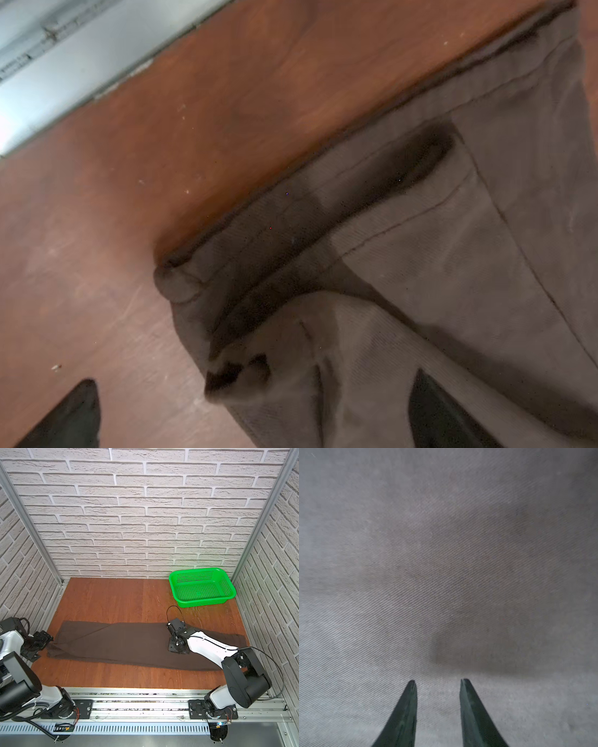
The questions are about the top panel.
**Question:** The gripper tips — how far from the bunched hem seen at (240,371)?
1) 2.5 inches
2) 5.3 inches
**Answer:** 1

